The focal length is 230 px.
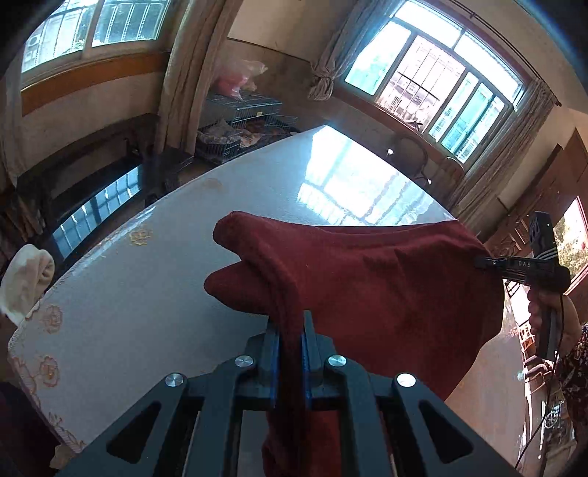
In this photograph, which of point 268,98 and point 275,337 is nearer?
point 275,337

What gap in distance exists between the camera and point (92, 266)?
0.598 ft

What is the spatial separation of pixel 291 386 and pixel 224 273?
82 mm

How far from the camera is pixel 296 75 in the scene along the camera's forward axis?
84.75 inches

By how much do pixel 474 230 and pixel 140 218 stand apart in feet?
11.47

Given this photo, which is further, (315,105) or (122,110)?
(315,105)

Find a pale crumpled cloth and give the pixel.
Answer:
[28, 283]

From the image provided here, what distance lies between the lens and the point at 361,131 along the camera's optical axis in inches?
93.05

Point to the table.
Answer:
(154, 257)

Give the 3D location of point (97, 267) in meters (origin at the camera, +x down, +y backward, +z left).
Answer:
(0.011, -0.185, 0.208)

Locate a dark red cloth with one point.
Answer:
(368, 279)

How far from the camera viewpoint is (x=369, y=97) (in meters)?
2.16

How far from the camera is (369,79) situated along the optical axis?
204.5 centimetres

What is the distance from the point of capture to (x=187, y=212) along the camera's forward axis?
26.9cm

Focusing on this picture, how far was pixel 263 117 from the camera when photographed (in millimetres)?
1842

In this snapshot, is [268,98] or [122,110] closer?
[122,110]

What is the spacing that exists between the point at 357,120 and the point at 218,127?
5.338 feet

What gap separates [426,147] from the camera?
2.16m

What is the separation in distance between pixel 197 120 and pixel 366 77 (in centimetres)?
213.7

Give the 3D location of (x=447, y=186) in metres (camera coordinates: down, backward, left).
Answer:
(-0.915, -2.320, -2.070)
